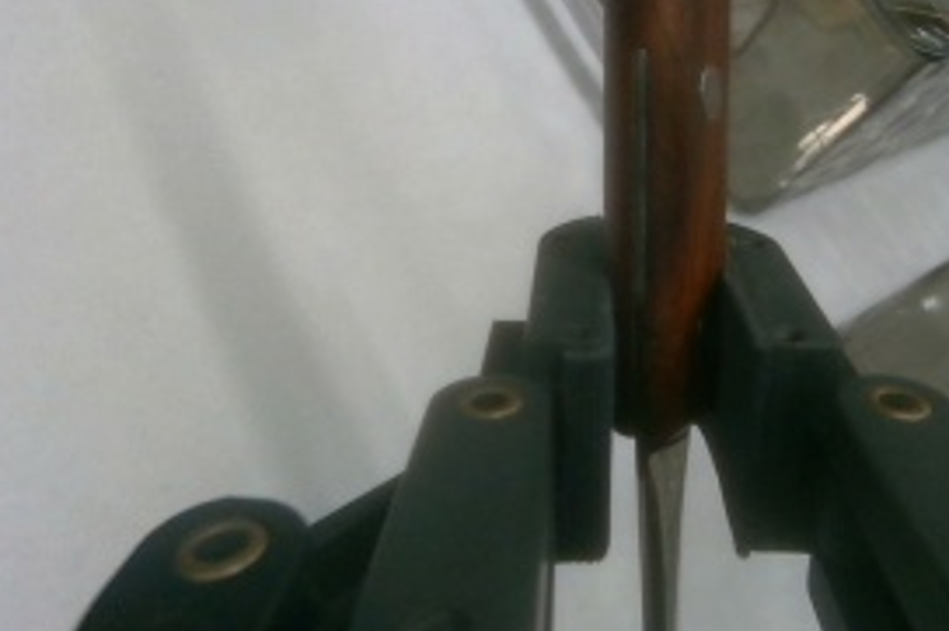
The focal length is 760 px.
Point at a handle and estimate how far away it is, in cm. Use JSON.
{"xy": [668, 74], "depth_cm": 8.1}
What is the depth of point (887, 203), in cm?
25.2
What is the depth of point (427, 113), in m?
0.202
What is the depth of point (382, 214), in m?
0.183
